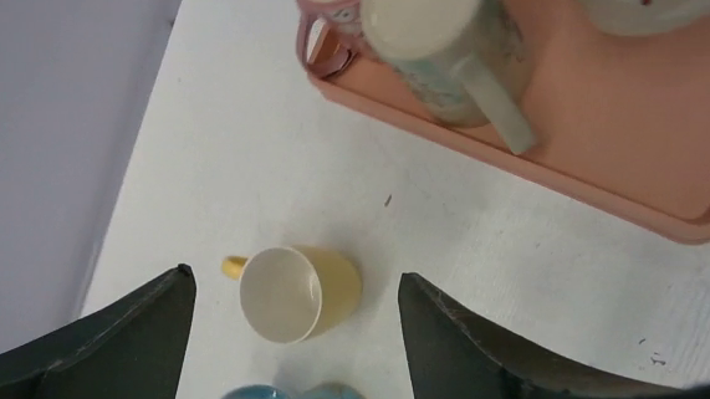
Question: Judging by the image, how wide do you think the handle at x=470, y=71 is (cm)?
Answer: Just about 1.8cm.

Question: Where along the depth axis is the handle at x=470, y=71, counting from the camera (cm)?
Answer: Close to 29.8cm.

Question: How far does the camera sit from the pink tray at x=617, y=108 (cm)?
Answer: It's about 35.1cm away.

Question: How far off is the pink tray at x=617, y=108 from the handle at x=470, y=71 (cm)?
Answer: Close to 13.7cm.

